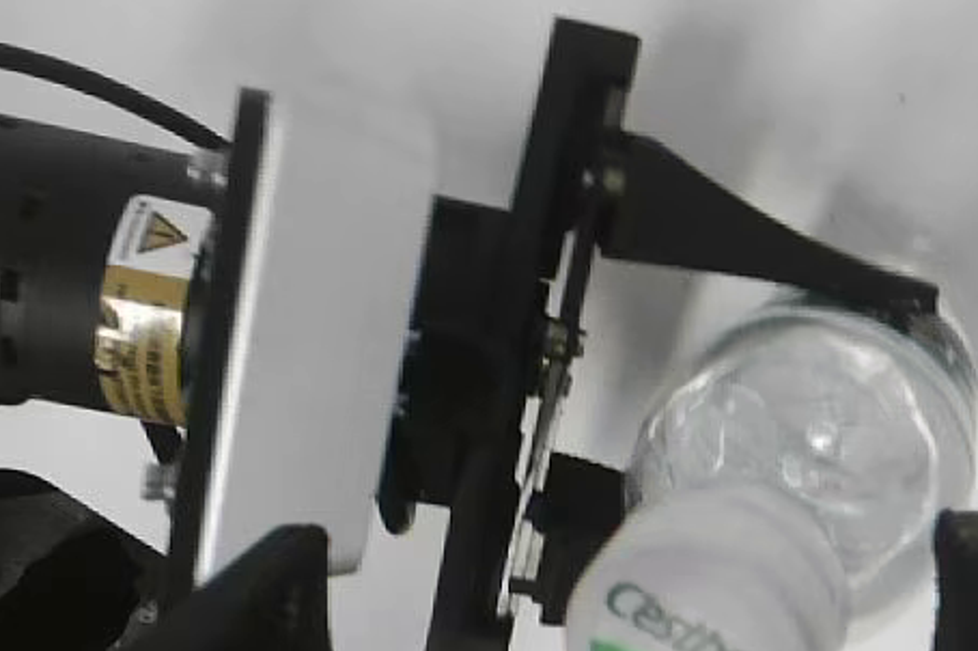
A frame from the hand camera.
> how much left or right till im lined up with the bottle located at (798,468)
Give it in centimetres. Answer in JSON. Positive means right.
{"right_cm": 2.9}
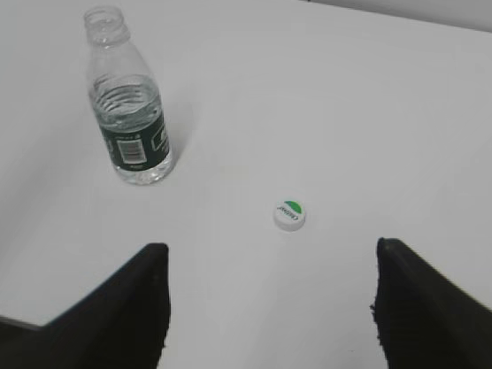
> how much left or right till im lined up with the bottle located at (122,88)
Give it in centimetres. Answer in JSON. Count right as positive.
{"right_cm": -12.0}
